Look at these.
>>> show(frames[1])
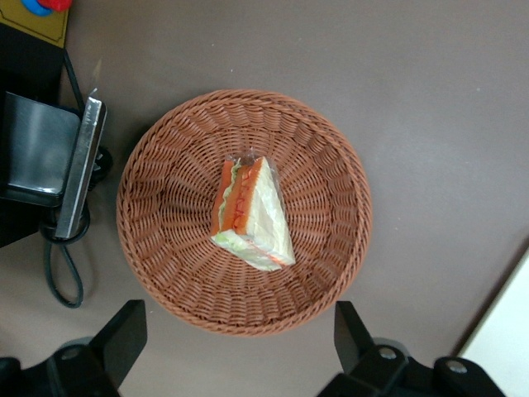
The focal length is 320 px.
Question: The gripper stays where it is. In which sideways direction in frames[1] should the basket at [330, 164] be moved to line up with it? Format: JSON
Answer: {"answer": "left"}

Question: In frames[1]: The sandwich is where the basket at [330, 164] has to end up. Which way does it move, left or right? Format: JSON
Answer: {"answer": "left"}

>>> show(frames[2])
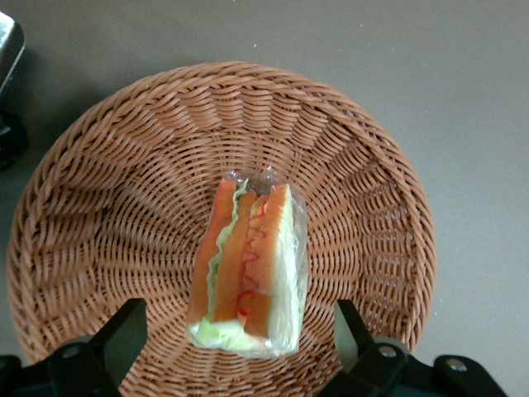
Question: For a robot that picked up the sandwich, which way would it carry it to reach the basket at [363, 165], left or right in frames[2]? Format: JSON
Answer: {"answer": "right"}

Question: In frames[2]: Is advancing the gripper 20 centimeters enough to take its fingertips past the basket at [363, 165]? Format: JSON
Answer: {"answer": true}

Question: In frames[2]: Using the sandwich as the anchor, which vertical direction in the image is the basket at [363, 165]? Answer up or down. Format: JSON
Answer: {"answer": "up"}

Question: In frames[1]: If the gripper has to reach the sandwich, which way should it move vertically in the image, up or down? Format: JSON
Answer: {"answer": "up"}

